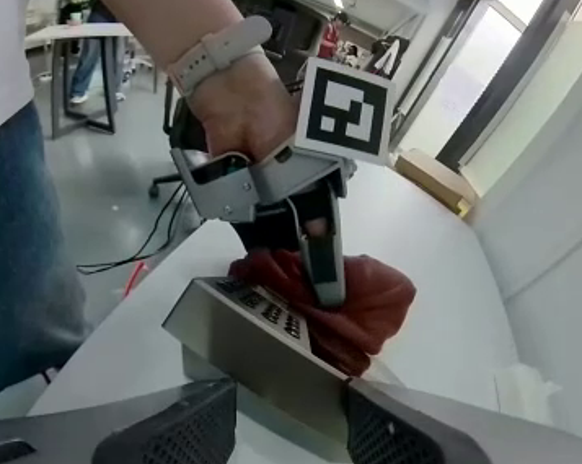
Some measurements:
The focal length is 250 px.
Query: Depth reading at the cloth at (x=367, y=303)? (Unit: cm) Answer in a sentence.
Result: Relative to the camera, the cloth at (x=367, y=303) sits at a depth of 20.4 centimetres.
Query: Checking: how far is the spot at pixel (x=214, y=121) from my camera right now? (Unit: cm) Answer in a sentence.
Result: From the look of it, the spot at pixel (x=214, y=121) is 17.2 centimetres from the camera.
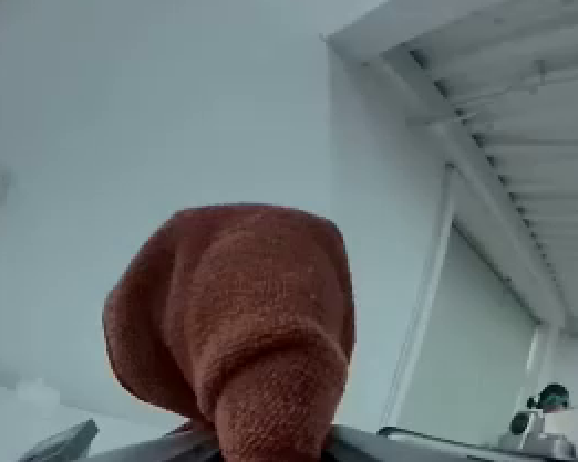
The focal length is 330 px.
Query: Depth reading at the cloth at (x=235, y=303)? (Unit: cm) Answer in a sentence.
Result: Relative to the camera, the cloth at (x=235, y=303) sits at a depth of 9.3 centimetres.
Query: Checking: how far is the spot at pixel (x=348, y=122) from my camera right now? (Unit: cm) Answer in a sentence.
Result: From the look of it, the spot at pixel (x=348, y=122) is 147.3 centimetres from the camera.
